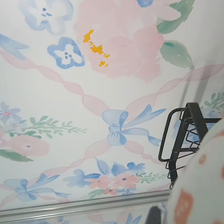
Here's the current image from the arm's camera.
Say the depth of point (106,95). Measure in cm. Leave out the unit.
47.8
How far is point (79,173) from me, looking through this camera? Measure in cm. Leave out the unit.
72.1
Which is closest to the camera between point (60,210) and point (158,223)?
point (158,223)
I want to know how far point (129,131) is from the camera. Measure in cm. Leave out the unit.
57.0
Which one is more distant from the lens: point (137,223) or point (110,158)?
point (137,223)
